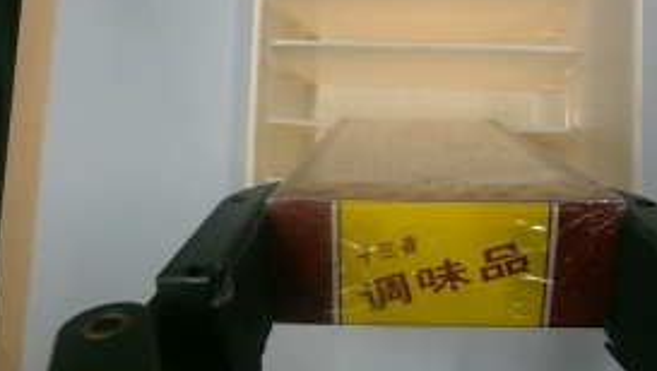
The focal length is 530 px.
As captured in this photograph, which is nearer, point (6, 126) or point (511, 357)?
point (511, 357)

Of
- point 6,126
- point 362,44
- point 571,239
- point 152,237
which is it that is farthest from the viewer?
point 6,126

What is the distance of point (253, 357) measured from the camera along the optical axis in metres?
0.082

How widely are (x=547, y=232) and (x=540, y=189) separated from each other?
10 mm

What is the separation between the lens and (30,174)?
297 mm

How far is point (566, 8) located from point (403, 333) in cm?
16.8

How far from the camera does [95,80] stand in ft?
0.951

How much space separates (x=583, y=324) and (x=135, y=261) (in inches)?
9.63

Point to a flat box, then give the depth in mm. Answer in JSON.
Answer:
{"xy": [444, 261], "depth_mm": 83}

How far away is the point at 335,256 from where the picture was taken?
8.6cm

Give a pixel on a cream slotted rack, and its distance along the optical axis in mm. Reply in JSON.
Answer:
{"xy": [629, 56], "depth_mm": 167}

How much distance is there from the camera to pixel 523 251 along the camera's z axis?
82mm

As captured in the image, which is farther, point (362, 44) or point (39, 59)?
point (39, 59)

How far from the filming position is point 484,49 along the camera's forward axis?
19.8cm

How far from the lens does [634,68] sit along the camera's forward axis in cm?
16.4

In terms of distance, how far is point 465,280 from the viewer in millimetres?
84

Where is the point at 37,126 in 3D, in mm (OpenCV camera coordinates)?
(-154, -31, 296)

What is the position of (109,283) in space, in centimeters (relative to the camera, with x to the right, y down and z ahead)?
(-11.3, 5.1, 28.4)

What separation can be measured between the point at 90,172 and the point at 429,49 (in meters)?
0.190
